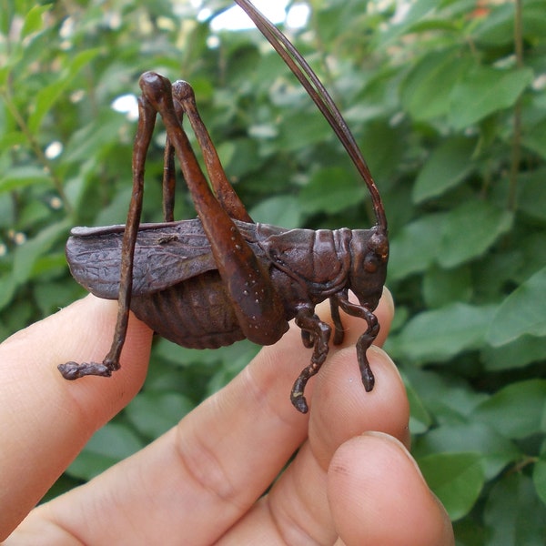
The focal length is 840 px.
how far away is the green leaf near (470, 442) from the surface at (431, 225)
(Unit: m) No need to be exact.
0.10 metres
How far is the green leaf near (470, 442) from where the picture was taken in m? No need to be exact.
0.28 metres
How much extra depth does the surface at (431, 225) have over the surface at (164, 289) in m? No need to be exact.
0.08 metres
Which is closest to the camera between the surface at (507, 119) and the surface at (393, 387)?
the surface at (393, 387)
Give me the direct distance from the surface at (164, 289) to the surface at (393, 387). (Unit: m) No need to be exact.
0.08 metres
